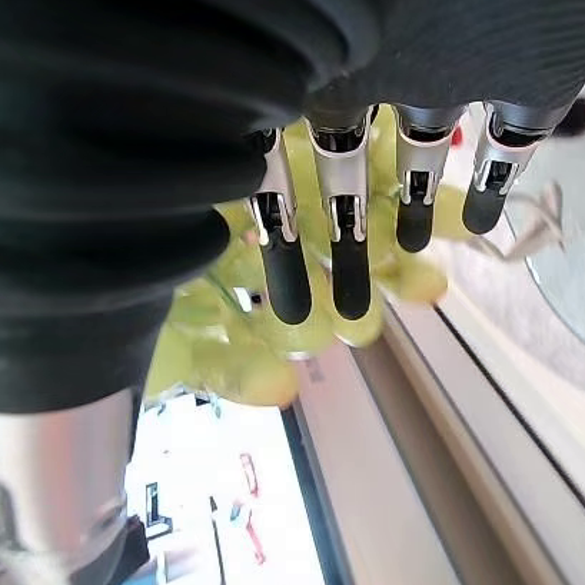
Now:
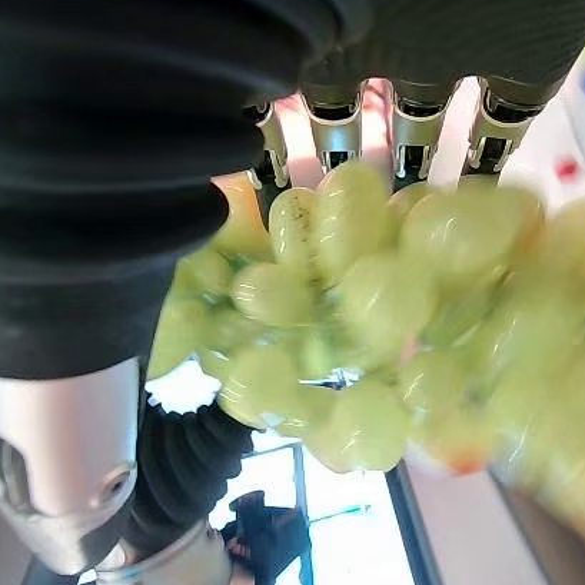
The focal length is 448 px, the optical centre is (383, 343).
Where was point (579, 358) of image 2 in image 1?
moved
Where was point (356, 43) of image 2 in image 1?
on the gripper
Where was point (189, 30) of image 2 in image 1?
on the gripper
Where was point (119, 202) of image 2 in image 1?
on the gripper
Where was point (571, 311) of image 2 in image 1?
moved
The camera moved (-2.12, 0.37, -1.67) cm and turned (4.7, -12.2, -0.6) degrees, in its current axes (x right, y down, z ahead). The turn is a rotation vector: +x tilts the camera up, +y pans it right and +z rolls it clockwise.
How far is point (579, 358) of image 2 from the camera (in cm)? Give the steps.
Same point in image 1: it moved, so can't triangulate
Depth by eye ≈ 8.3 cm
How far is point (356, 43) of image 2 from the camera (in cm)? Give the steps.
Same point in image 1: it moves with the camera, so can't triangulate
Depth by eye ≈ 7.5 cm
